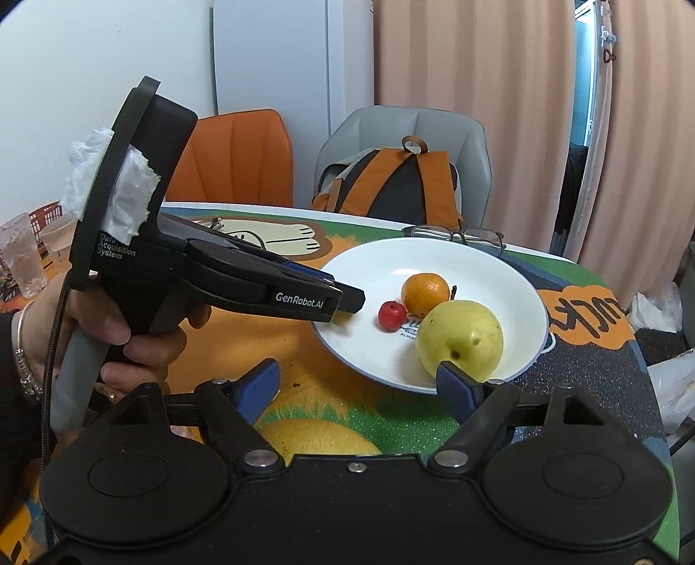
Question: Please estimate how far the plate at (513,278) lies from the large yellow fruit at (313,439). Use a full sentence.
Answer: A straight line from the plate at (513,278) to the large yellow fruit at (313,439) would be 24.1 cm long.

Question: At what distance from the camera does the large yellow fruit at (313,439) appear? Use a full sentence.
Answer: The estimated depth of the large yellow fruit at (313,439) from the camera is 13.6 cm.

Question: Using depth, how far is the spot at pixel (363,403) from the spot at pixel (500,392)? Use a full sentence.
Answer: The direct distance between the spot at pixel (363,403) and the spot at pixel (500,392) works out to 14.7 cm.

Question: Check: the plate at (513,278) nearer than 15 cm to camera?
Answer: no

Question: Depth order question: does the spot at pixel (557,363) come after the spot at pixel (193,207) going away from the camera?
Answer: no

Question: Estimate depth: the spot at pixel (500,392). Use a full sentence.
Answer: The image puts the spot at pixel (500,392) at a depth of 8.9 cm.

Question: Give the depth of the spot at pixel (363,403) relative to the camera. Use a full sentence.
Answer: From the lens, the spot at pixel (363,403) is about 22.1 cm away.

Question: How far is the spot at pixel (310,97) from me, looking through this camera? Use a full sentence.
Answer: Along the camera's viewing axis, the spot at pixel (310,97) is 94.8 cm out.

